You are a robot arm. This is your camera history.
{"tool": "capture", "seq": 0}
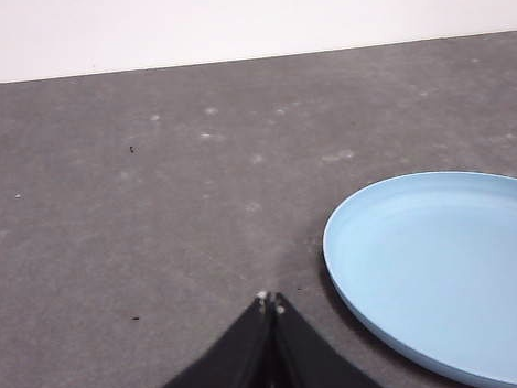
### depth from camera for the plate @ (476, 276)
12.6 inches

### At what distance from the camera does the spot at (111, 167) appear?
19.0 inches

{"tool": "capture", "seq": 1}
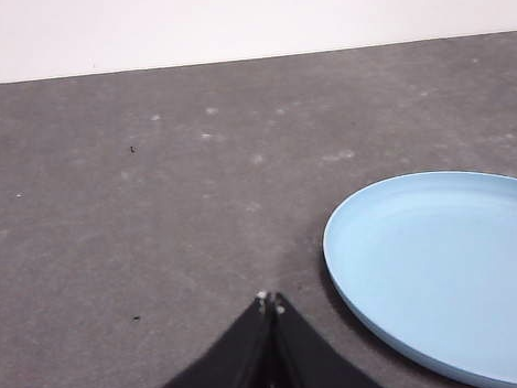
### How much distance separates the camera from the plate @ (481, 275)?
12.6 inches

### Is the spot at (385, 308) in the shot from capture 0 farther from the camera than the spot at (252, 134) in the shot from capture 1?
no

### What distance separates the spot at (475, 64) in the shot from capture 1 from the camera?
28.2 inches

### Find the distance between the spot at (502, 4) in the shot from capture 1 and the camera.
33.2 inches

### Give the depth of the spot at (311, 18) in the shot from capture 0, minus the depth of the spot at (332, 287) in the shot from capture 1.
18.1 inches

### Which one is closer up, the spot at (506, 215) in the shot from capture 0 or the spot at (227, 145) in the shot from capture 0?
the spot at (506, 215) in the shot from capture 0

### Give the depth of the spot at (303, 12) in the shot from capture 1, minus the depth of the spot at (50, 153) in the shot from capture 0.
10.2 inches

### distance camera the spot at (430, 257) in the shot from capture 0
13.3 inches

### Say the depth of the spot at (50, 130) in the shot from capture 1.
22.4 inches

